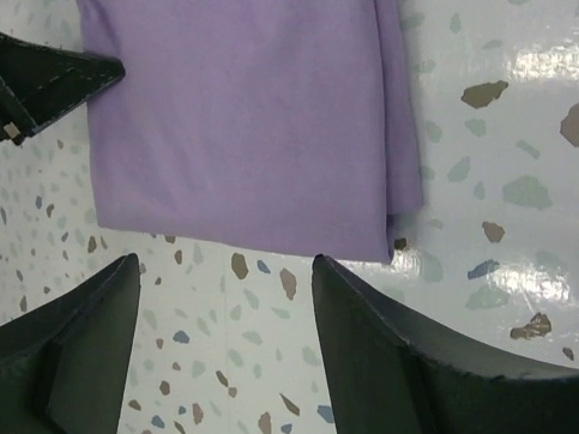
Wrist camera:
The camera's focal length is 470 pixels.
the lilac cloth at pixel 255,130 left or right of hand	Right.
fingers to the lilac cloth at pixel 255,130 forward along the tool axis	14 cm.
